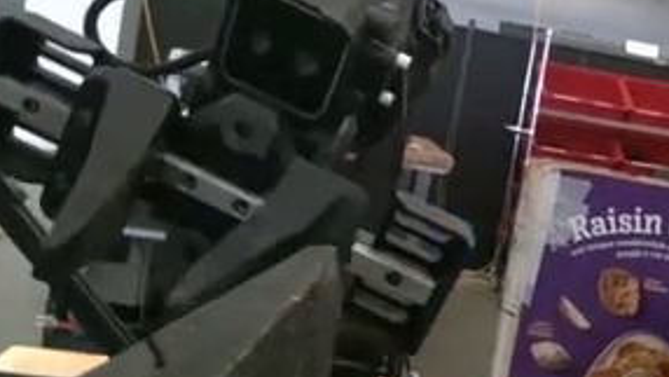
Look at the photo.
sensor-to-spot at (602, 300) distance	534 mm
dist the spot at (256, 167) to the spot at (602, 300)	342 mm
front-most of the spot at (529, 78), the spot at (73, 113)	the spot at (73, 113)
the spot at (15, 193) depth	687 mm
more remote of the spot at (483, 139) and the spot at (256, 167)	the spot at (483, 139)
